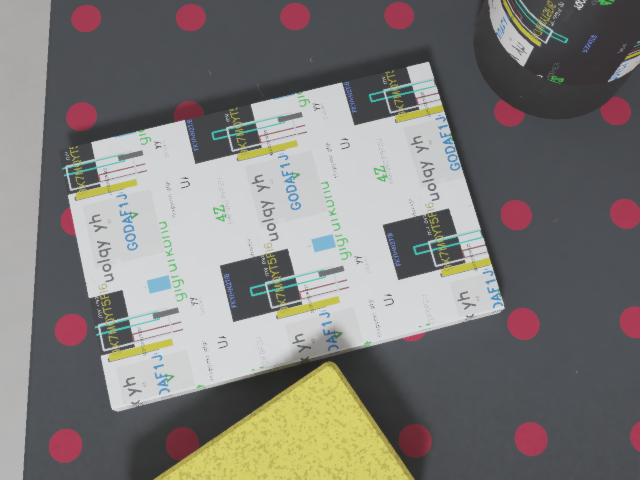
From the camera, how far is the book at (x=275, y=235)?
(A) 16.4 inches
(B) 8.5 inches
(A) 16.4 inches
Can you measure the book at (x=275, y=235) to the point at (x=118, y=340)?
(A) 3.2 inches
(B) 1.7 inches
(C) 0.9 inches
(A) 3.2 inches
Depth of the point at (x=103, y=42) from the viewer?
(A) 55.7 inches
(B) 17.8 inches
(C) 26.0 inches
(D) 38.1 inches
(B) 17.8 inches
Need depth of the point at (x=431, y=106) from the camera.
(A) 8.6 inches
(B) 17.0 inches
(B) 17.0 inches
How far away does the point at (x=538, y=228) sit from the point where this was shot?
(A) 17.0 inches
(B) 8.5 inches
(A) 17.0 inches
how far is it the point at (x=402, y=212) to the point at (x=572, y=246)
(A) 3.2 inches
(B) 1.7 inches
(A) 3.2 inches
Let me know the depth of the point at (x=118, y=340).
(A) 7.8 inches
(B) 15.9 inches
(C) 32.7 inches
(B) 15.9 inches
Tell me how far it is between the point at (x=431, y=106) and the point at (x=103, y=42).
(A) 6.3 inches
(B) 13.1 inches
(C) 3.0 inches
(A) 6.3 inches
